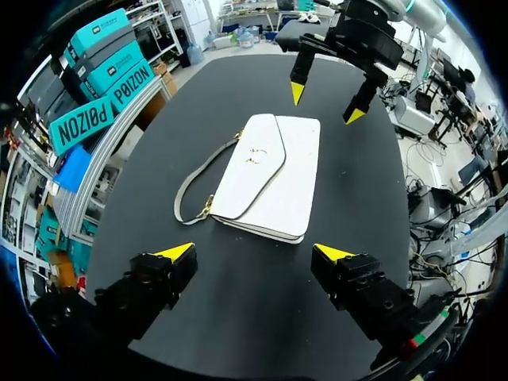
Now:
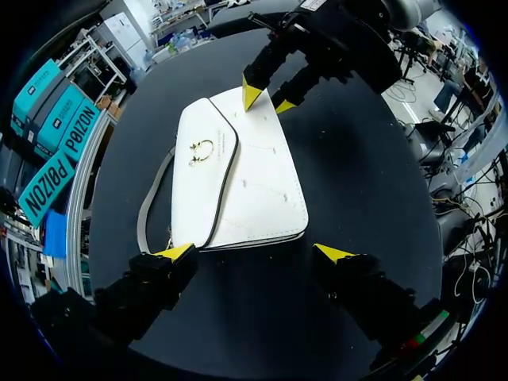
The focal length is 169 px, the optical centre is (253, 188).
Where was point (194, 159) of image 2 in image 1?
[250, 159]
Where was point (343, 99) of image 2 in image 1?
[369, 153]
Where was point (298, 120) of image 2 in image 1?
[331, 162]
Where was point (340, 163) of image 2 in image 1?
[348, 201]
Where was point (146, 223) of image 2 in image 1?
[184, 193]
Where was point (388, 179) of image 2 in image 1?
[379, 225]
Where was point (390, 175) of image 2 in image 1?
[382, 223]
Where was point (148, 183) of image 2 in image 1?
[197, 161]
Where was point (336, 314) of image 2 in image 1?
[308, 309]
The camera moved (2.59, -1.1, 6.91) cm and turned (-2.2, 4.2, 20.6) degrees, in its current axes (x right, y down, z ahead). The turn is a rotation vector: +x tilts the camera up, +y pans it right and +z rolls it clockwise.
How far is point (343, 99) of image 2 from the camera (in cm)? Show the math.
In image 1: (369, 153)
Lens distortion: too large to triangulate
Depth ≈ 22.4 cm
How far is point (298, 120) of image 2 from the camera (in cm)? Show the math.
In image 1: (331, 162)
Lens distortion: too large to triangulate
Depth ≈ 22.6 cm
